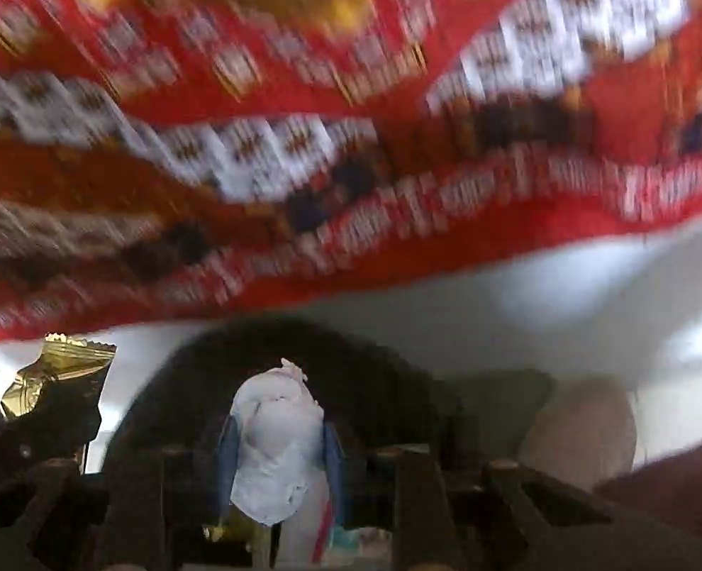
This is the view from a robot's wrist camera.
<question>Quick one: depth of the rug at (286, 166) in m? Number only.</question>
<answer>0.204</answer>
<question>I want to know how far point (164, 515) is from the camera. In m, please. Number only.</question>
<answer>0.073</answer>
